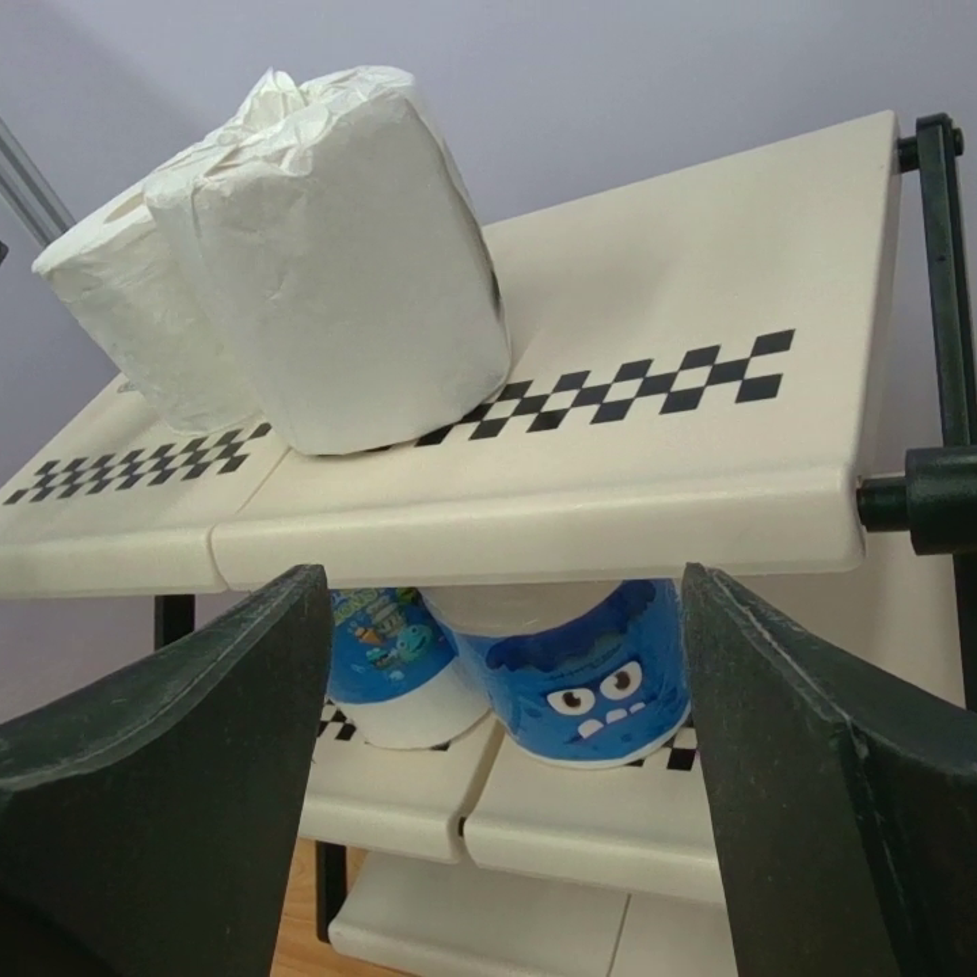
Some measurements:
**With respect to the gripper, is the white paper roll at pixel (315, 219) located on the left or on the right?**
left

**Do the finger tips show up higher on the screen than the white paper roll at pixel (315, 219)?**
no

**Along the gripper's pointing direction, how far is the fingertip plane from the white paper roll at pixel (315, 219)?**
15.5 cm

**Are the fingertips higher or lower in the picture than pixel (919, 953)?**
higher

